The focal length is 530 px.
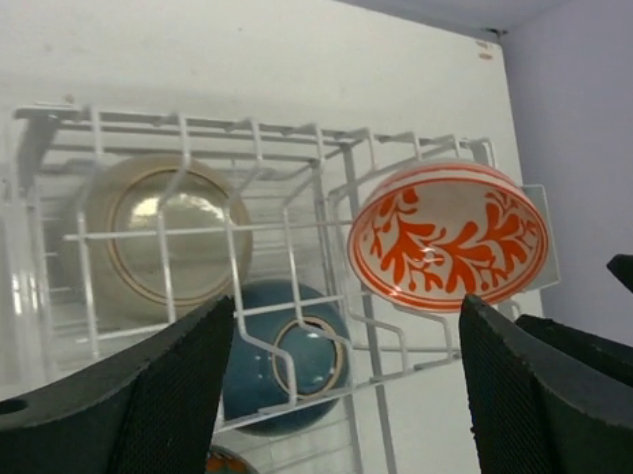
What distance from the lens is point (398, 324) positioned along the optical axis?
63.5 cm

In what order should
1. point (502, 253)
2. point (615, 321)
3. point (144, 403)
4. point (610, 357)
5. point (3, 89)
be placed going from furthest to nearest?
point (615, 321) → point (3, 89) → point (502, 253) → point (610, 357) → point (144, 403)

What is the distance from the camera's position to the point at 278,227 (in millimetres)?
561

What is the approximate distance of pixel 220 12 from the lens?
571 mm

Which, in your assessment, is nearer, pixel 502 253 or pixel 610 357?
pixel 610 357

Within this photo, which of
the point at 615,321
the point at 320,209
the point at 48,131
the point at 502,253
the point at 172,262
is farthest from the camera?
the point at 615,321

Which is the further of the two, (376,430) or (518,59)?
(518,59)

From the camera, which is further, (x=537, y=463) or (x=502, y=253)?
(x=502, y=253)

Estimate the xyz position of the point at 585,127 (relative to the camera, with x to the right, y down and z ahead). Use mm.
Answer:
(407, -166, 770)

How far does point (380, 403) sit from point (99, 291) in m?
0.345

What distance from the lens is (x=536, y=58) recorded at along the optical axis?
0.831 m

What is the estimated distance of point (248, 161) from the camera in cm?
54.2

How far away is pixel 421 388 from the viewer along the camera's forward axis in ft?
2.104

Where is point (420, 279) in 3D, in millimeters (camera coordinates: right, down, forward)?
(69, 28, 347)

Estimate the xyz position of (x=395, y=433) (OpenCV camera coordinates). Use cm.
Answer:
(9.3, 23.0, 61.1)

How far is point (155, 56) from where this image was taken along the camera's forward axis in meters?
0.527

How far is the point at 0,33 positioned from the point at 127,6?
11.2cm

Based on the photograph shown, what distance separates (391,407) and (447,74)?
1.531 ft

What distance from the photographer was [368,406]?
23.42 inches

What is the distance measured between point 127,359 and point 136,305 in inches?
11.58

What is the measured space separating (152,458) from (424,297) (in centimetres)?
26.5

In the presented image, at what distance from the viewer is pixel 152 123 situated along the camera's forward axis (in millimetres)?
270

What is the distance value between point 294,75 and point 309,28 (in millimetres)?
69
